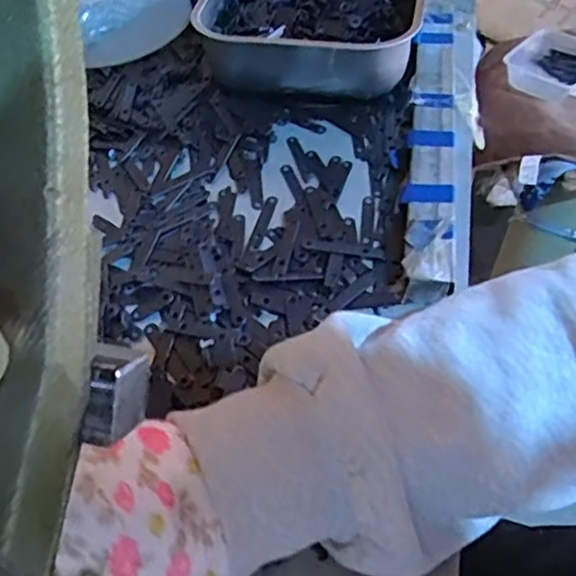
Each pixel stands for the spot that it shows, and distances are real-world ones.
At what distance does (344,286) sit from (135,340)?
0.132 meters

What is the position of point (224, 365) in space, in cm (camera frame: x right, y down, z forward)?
(-3.6, 4.4, 40.1)

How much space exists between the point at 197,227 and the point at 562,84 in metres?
0.763

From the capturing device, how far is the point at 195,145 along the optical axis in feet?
1.714

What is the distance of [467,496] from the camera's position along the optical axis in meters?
0.302

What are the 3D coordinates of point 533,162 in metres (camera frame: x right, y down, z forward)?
(0.333, -0.172, 0.954)

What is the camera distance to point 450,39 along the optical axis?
0.575 m

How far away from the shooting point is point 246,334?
416 mm

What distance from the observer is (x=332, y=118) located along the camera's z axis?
0.545 metres

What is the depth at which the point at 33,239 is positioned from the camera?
0.150 meters

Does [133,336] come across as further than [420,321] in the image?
Yes

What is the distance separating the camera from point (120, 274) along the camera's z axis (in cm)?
44.6

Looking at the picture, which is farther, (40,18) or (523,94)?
(523,94)

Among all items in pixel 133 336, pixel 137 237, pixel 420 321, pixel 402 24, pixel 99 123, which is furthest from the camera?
pixel 402 24

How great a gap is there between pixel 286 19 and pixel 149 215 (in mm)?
212

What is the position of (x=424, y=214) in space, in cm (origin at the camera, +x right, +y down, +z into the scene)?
(8.7, -4.7, 44.5)

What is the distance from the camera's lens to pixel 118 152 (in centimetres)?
52.2

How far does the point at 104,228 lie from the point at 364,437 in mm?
275

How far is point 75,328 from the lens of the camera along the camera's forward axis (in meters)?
0.162

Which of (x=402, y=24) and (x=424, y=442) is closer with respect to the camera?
(x=424, y=442)

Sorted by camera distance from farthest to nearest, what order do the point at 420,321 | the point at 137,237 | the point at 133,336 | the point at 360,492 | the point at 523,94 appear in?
the point at 523,94 > the point at 137,237 > the point at 133,336 > the point at 420,321 > the point at 360,492

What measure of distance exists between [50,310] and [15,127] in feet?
0.135

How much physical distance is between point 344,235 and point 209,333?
0.372 feet
